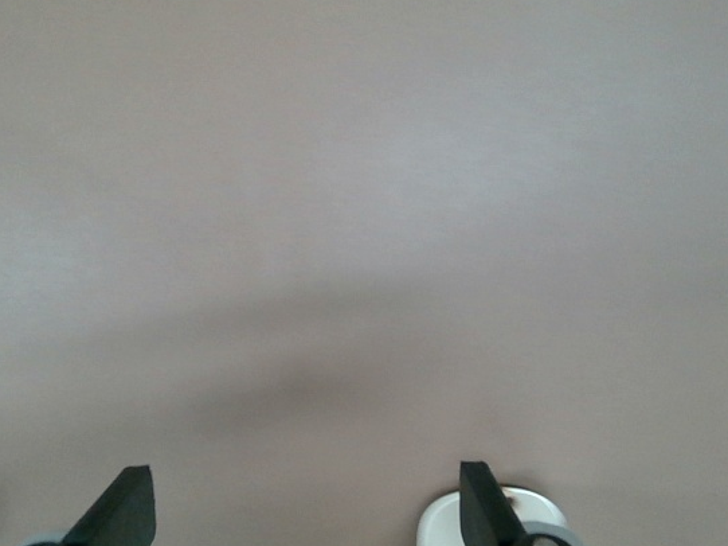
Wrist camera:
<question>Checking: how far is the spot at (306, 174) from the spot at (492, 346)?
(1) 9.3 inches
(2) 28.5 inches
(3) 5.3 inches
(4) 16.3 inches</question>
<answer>(1)</answer>
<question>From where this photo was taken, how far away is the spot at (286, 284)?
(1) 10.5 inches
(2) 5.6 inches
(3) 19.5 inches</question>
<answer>(3)</answer>
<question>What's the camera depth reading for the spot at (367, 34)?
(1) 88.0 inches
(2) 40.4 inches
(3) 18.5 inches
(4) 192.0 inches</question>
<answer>(3)</answer>
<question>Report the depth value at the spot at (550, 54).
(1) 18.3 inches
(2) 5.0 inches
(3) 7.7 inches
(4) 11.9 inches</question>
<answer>(1)</answer>
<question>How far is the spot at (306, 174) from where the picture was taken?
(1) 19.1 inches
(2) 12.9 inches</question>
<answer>(1)</answer>
